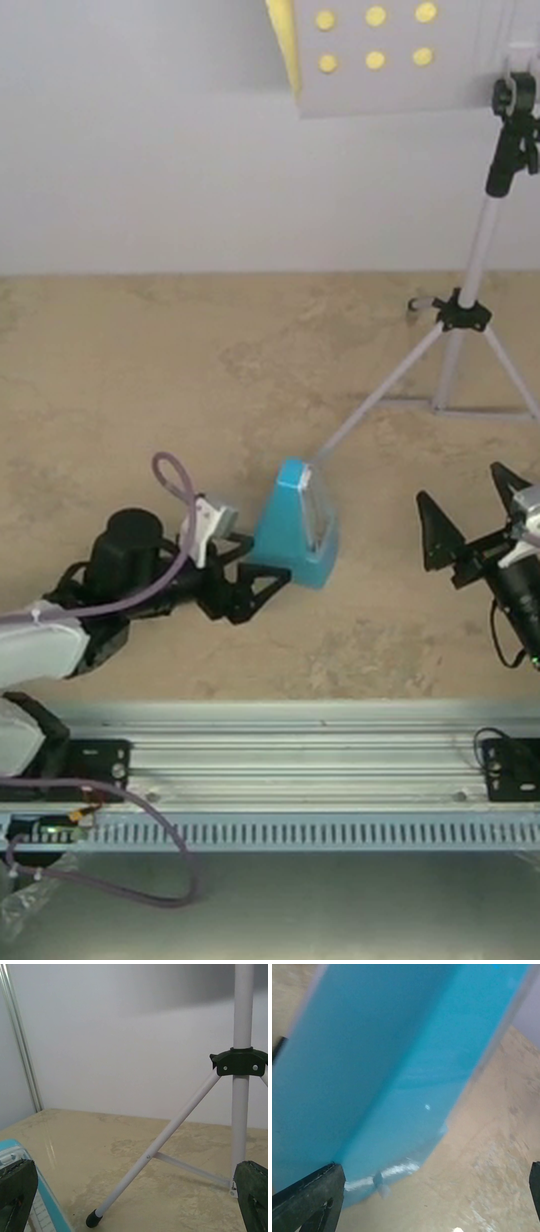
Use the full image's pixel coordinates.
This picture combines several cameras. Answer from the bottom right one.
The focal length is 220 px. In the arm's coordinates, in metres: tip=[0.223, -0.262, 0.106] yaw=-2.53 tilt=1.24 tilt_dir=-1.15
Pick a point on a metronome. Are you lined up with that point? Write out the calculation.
Metronome: at (383, 1059)
Going straight down, the gripper lands at: (374, 1224)
Error right in the picture ≈ -0.037 m, ignoring height (the point only appears right of the landing spot because of the viewpoint)
Error up in the picture ≈ 0.029 m
Picture right, in the arm's axes = (cos(yaw), sin(yaw)) = (cos(-2.53), sin(-2.53)) = (-0.819, -0.574)
Picture up, in the arm's axes = (-sin(yaw), cos(yaw)) = (0.574, -0.819)
Move = error right × picture right + error up × picture up = -0.037 × (-0.819, -0.574) + 0.029 × (0.574, -0.819) = (0.047, -0.003) m
Goal = tip + move = (0.223, -0.262) + (0.047, -0.003) = (0.270, -0.265) m
Length of the move = √(0.047² + (-0.003)²) = 0.047 m
Lined up (within 0.02 m)? 0.047 ≥ 0.02, so no
